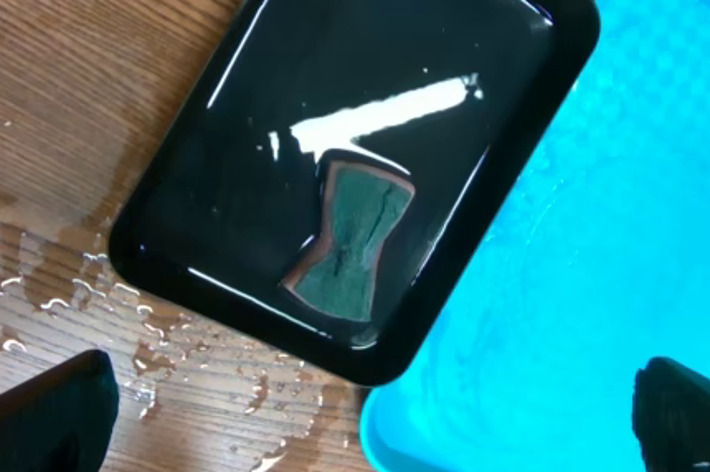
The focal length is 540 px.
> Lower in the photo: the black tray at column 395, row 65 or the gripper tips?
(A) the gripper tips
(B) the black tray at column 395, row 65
(A) the gripper tips
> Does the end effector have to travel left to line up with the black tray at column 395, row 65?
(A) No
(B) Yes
(A) No
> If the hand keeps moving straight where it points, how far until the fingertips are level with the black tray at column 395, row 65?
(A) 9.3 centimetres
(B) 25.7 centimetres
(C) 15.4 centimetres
(B) 25.7 centimetres
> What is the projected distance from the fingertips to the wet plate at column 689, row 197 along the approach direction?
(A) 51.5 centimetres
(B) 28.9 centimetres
(B) 28.9 centimetres
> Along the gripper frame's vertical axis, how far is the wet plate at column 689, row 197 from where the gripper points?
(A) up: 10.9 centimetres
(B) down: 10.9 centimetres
(B) down: 10.9 centimetres
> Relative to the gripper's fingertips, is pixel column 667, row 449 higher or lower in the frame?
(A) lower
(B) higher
(A) lower
